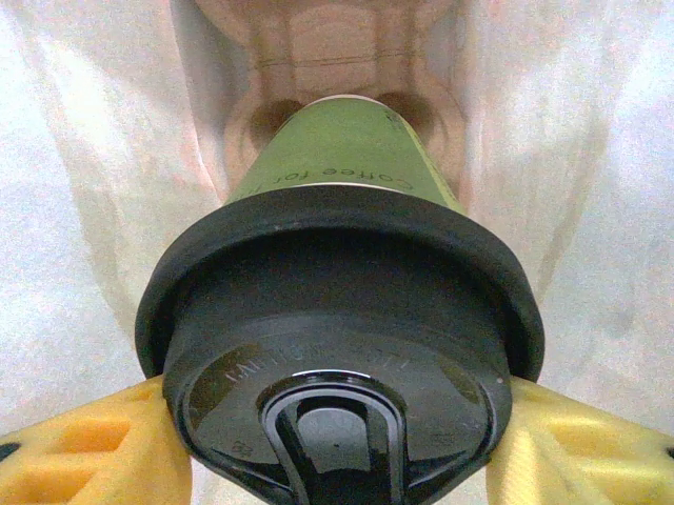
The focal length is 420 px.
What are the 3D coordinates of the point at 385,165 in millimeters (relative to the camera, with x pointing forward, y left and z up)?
(99, -12, 21)

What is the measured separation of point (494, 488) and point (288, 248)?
0.07 meters

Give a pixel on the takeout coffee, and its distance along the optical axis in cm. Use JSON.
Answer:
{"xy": [338, 167], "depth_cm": 9.4}

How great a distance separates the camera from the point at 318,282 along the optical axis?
0.07m

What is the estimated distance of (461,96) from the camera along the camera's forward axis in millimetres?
181

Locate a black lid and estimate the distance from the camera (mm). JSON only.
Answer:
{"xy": [337, 348], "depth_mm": 66}

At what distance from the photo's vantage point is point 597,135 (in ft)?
0.71

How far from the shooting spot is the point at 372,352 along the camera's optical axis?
6.7 centimetres

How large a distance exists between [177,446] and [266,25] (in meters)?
0.15

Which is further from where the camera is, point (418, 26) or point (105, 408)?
point (418, 26)

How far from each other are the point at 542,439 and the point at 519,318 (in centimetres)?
2.3

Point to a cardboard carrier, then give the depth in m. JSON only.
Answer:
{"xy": [337, 53], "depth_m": 0.166}

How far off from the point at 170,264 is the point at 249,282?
0.058ft

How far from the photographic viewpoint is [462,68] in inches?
7.00

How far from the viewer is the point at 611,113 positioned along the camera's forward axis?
0.21 m

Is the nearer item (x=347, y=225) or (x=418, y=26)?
(x=347, y=225)

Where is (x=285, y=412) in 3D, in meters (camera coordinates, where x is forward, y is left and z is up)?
(0.076, 0.009, -0.030)

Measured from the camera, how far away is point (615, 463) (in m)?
0.06

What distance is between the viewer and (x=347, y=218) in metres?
0.07

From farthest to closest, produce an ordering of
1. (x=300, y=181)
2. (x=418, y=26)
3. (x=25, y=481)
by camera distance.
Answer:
(x=418, y=26) → (x=300, y=181) → (x=25, y=481)
